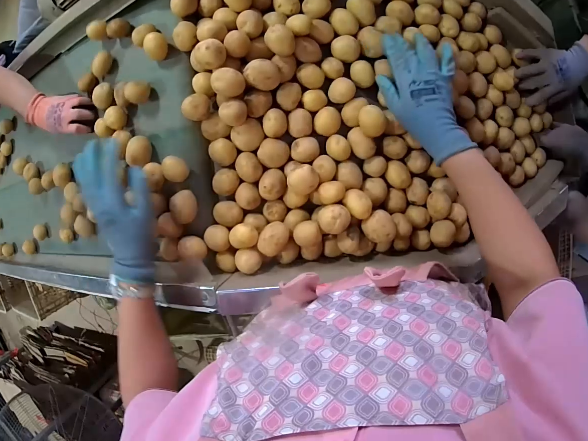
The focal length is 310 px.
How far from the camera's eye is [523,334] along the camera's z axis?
0.209m

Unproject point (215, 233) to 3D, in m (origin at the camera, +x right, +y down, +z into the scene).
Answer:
(-0.117, 0.019, 0.452)

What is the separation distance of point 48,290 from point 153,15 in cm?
128.4

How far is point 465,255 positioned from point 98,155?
575 millimetres

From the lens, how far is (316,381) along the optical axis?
0.721ft

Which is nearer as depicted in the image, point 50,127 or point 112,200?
point 112,200

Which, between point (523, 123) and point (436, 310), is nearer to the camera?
point (436, 310)

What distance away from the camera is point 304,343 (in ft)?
0.841

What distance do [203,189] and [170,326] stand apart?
701 mm

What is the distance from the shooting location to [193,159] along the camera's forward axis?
453 millimetres

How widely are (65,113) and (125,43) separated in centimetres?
16.3

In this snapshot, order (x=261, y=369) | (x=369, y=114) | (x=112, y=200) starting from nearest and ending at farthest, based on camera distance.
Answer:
1. (x=261, y=369)
2. (x=112, y=200)
3. (x=369, y=114)

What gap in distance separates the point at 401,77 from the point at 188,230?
1.271ft

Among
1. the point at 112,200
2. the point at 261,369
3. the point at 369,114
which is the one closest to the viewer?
the point at 261,369

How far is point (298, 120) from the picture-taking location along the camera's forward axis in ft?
1.428

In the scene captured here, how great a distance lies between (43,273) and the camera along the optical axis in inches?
21.82

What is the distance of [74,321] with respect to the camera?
2.017 m

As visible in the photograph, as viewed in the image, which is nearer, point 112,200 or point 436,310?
point 436,310

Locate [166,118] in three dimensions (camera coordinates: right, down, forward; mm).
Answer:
(-197, -162, 433)

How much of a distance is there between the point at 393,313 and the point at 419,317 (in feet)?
0.086

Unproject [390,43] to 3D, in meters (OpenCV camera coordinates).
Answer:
(0.144, -0.263, 0.387)

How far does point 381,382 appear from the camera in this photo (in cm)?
19.7

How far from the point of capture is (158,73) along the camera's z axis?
418 millimetres
